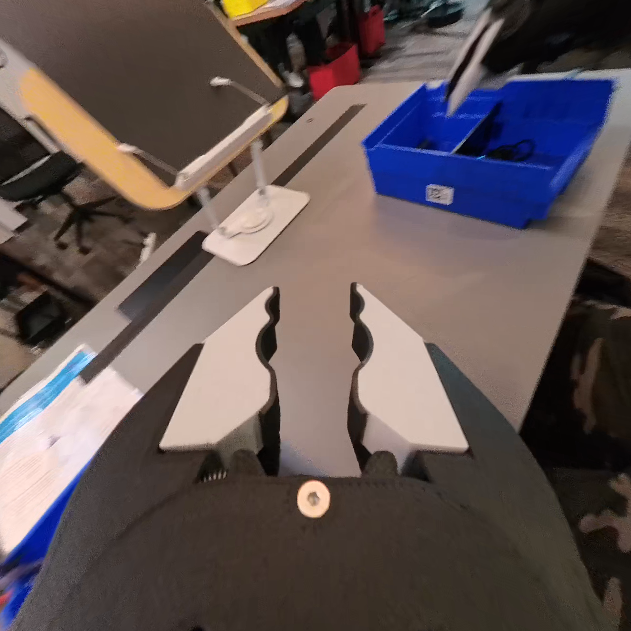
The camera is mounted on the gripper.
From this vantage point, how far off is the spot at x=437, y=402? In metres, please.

0.072

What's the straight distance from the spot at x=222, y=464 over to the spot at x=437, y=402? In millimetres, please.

58

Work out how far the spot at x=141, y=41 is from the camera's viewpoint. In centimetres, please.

40.9

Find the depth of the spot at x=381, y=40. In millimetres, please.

2843

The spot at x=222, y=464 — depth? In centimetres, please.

6.4

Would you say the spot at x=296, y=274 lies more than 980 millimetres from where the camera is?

No

